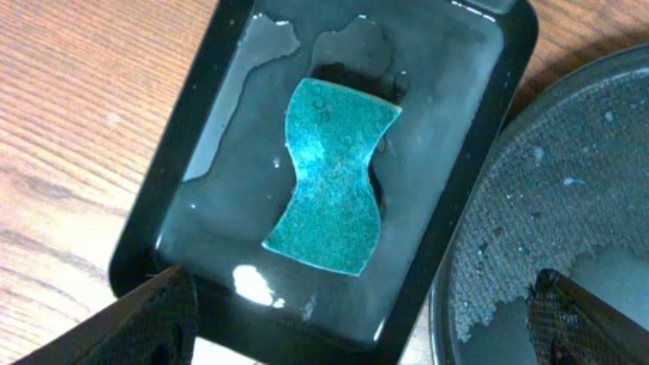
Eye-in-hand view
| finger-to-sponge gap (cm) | 19.7 |
